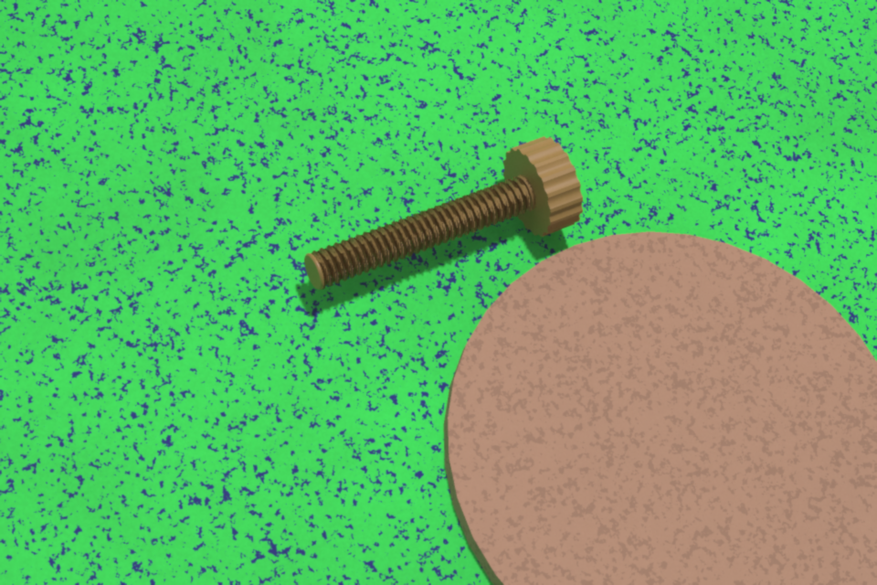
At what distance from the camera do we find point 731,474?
1.681ft

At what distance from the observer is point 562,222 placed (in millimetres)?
521

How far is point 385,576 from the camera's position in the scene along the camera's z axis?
49.2 centimetres

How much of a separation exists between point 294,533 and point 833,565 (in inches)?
4.27

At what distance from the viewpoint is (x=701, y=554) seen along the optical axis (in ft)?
1.653

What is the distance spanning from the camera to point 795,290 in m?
0.533

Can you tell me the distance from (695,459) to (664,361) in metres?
0.022

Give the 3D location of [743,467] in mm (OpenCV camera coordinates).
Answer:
(61, 35, 514)

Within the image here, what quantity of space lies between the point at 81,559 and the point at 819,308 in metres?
0.163

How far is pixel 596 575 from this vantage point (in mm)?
497

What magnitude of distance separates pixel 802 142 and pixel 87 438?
6.73 inches

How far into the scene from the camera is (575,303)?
52.1 centimetres

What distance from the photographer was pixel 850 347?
1.740 feet

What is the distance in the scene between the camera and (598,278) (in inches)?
20.66

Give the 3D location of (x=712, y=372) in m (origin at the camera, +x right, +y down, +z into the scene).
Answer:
(0.056, 0.016, 0.521)

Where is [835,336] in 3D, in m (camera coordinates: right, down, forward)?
(0.083, 0.009, 0.531)

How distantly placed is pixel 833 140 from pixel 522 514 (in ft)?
0.387

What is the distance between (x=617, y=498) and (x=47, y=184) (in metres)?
0.130
